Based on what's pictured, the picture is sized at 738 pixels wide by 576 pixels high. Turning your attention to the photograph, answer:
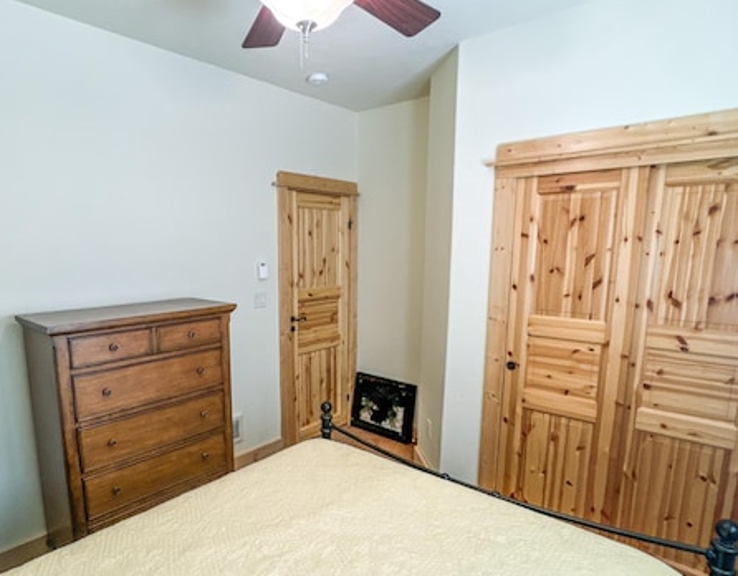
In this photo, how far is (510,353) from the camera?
2.61m

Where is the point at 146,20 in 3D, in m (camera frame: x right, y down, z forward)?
(-1.13, -1.33, 2.27)

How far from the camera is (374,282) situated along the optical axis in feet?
12.9

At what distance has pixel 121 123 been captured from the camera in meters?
2.43

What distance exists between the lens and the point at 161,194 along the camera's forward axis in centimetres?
262

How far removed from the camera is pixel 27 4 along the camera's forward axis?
2079 millimetres

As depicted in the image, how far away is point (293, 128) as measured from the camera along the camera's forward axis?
11.2 feet

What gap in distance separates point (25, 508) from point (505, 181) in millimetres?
3091

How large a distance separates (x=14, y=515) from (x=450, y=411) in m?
2.49

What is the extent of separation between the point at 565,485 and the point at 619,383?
0.66 metres

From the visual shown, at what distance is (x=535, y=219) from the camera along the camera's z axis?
2.51 meters

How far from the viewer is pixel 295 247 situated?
3.47m

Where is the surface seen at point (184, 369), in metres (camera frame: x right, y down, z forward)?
(-0.98, 0.44, 2.22)

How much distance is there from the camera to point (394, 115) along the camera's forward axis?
3.71 metres

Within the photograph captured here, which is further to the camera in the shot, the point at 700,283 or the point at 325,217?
the point at 325,217

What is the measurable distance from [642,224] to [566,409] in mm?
1012

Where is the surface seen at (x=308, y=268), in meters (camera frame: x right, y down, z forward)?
(-0.51, -0.14, 3.61)

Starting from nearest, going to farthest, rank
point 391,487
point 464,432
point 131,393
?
point 391,487 → point 131,393 → point 464,432

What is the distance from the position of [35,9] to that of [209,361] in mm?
1887

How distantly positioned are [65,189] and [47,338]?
0.85 meters

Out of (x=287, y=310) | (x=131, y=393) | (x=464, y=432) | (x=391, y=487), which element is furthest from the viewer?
(x=287, y=310)

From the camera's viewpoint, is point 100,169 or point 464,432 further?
point 464,432
